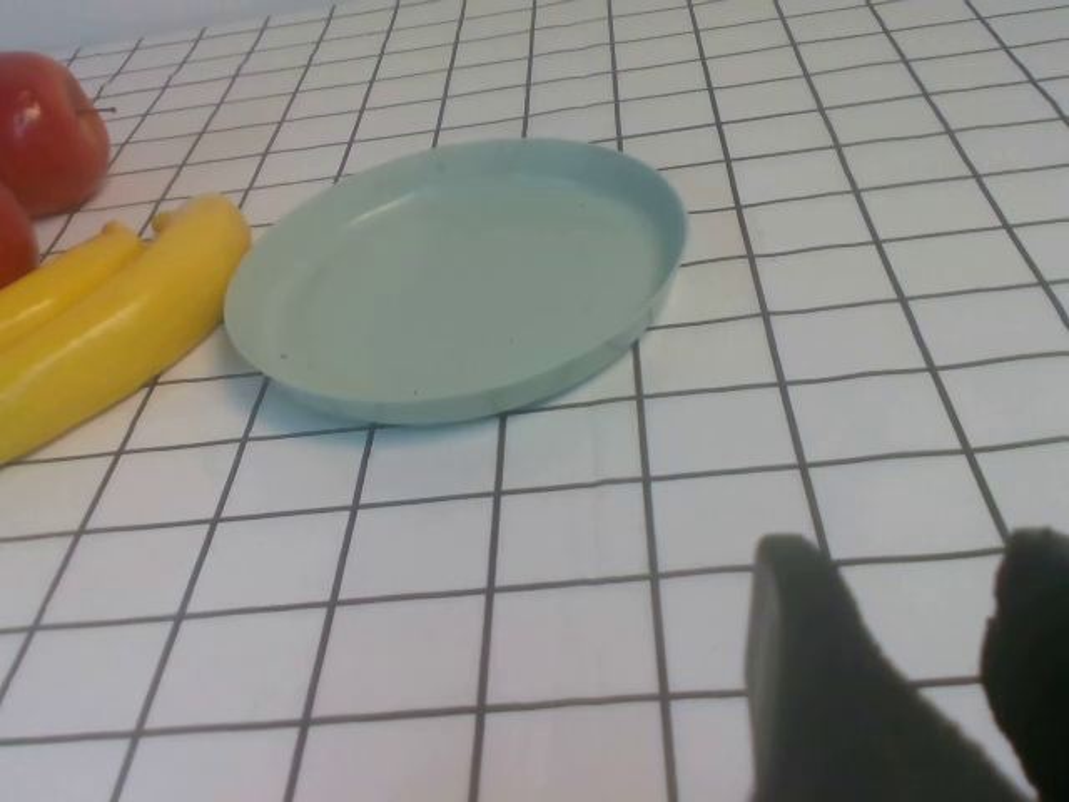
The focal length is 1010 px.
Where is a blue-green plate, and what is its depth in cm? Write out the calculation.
Location: (460, 276)
Edge pixels: (233, 342), (686, 224)
Size in pixels = sqrt((686 - 233)^2 + (342 - 224)^2) = 468 px
Actual size ≈ 18.9 cm
Distance from the camera = focal length * actual size / size in pixels = 1010 * 18.9 / 468 = 40.8 cm
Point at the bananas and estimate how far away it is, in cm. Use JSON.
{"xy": [101, 326], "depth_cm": 39.8}
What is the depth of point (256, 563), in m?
0.33
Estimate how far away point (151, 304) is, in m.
0.41
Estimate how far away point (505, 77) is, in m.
0.61
